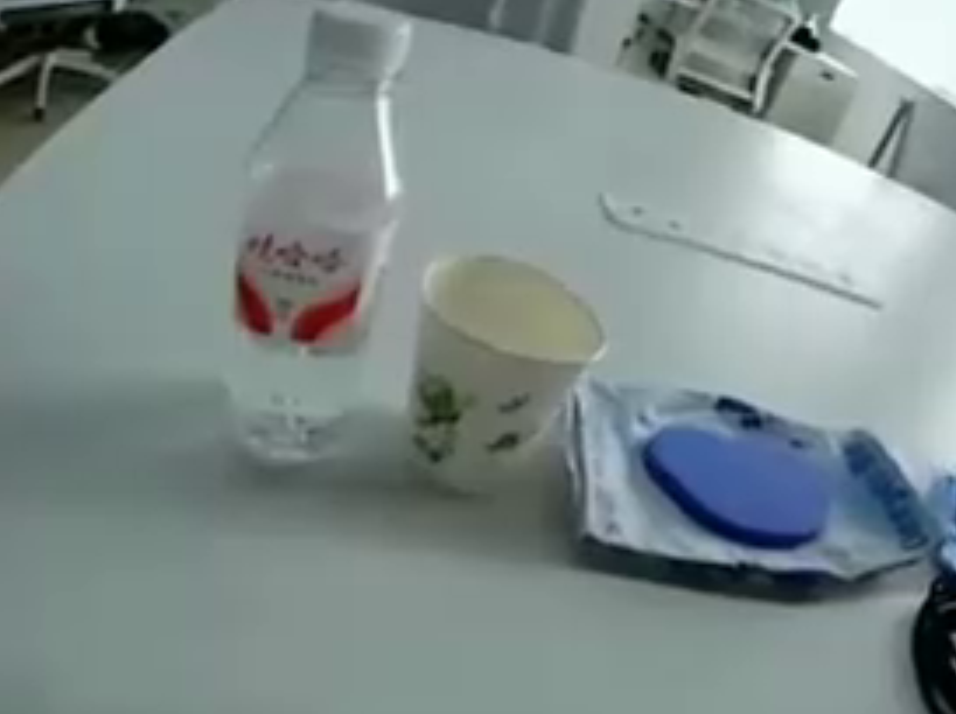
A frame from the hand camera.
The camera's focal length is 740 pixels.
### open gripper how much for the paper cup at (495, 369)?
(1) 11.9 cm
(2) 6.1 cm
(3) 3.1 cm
2

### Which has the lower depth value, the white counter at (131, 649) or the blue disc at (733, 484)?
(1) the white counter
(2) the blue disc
1

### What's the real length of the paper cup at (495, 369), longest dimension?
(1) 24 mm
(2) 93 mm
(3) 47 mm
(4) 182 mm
2

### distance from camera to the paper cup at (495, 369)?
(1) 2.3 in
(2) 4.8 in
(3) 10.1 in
3

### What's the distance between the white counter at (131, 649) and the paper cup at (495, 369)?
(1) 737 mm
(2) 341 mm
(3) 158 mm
3

